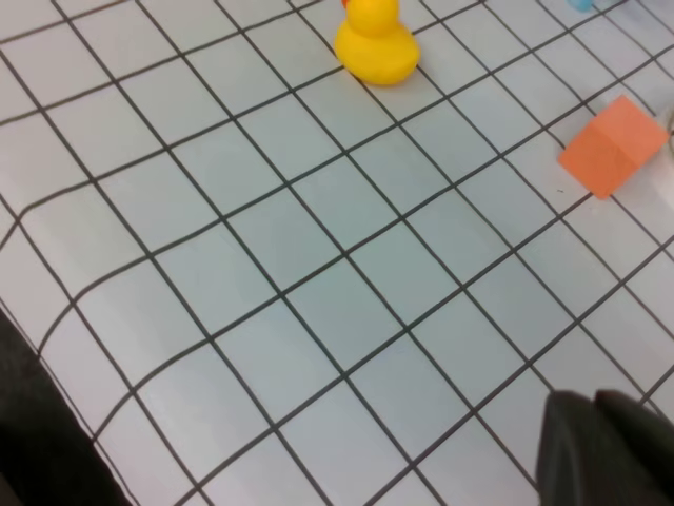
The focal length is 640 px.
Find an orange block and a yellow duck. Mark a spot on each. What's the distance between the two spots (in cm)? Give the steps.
Orange block: pixel (613, 148), depth ≈ 34.8 cm
Yellow duck: pixel (376, 43), depth ≈ 35.7 cm
Gap across the image ≈ 14.0 cm
Depth gap = 35.7 - 34.8 = 0.9 cm
Distance = √(gap across the image² + depth gap²) = √(14.0² + 0.9²) = 14.0 cm
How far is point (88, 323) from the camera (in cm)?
27.6
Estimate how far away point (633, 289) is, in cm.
35.2
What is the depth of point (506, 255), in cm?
34.1
